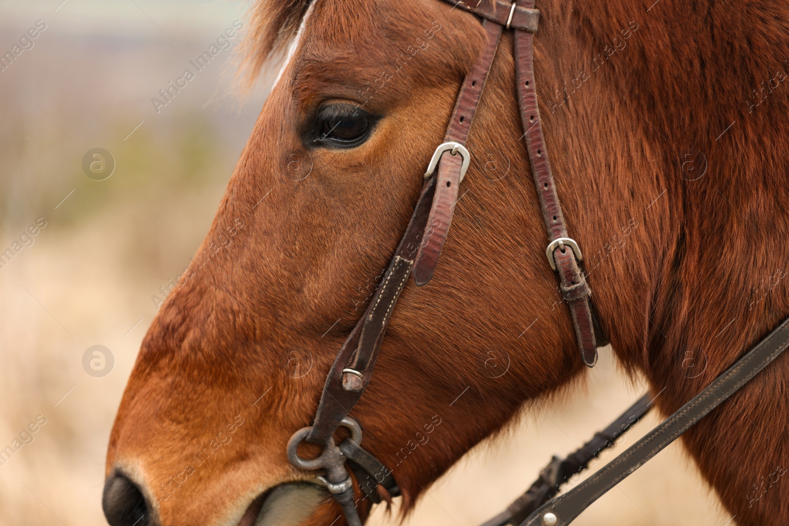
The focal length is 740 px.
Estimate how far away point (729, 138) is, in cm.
54.8
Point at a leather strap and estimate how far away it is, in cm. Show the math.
Pixel: (370, 329)
Opposite edges: (318, 442), (434, 177)
Span in the image = √((434 - 318)² + (442 - 177)²) = 289 px
Actual span ≈ 22.1 cm
Distance = focal length · actual span / span in the image = 740 · 22.1 / 289 = 56.6 cm
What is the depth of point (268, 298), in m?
0.571
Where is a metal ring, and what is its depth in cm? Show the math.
Pixel: (323, 453)
Opposite edges: (288, 459), (361, 427)
Span in the image = √((361 - 288)² + (459 - 427)²) = 80 px
Actual span ≈ 6.3 cm
Distance = focal length · actual span / span in the image = 740 · 6.3 / 80 = 58.3 cm
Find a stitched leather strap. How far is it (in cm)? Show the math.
Pixel: (453, 161)
Opposite edges: (420, 285), (491, 22)
Span in the image = √((491 - 420)² + (285 - 22)²) = 272 px
Actual span ≈ 19.9 cm
Distance = focal length · actual span / span in the image = 740 · 19.9 / 272 = 54.1 cm
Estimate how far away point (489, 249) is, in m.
0.562
